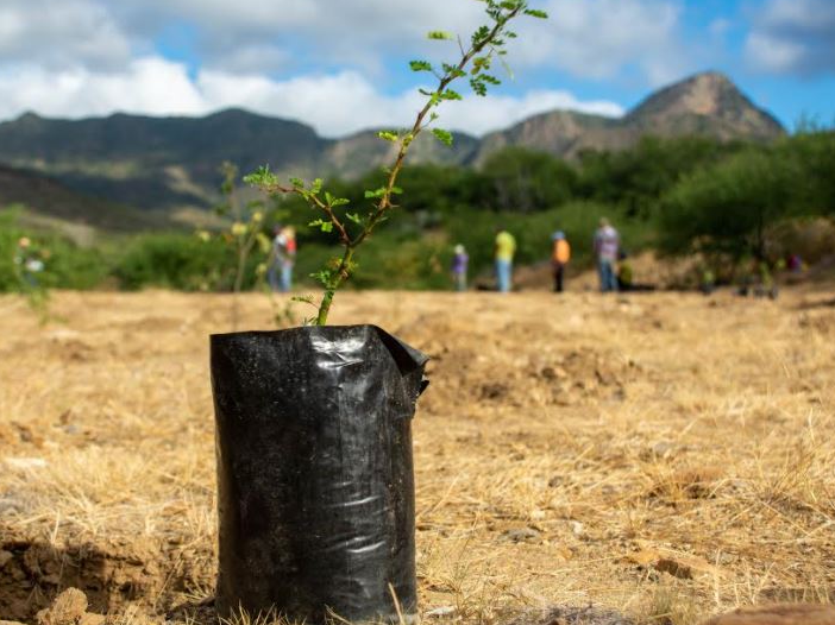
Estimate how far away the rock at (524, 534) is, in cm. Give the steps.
Edge pixels: (506, 536), (539, 533)
Actual span ≈ 10.9 cm
Apparent span = √((539 - 506)² + (536 - 533)²) = 33 px
Focal length ≈ 940 px
Depth = focal length × actual span / apparent span = 940 × 10.9 / 33 = 310.5 cm
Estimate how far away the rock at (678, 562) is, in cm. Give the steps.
Edge pixels: (626, 554), (721, 575)
Actual span ≈ 27.7 cm
Apparent span = √((721 - 626)² + (575 - 554)²) = 97 px
Depth = focal length × actual span / apparent span = 940 × 27.7 / 97 = 268.4 cm
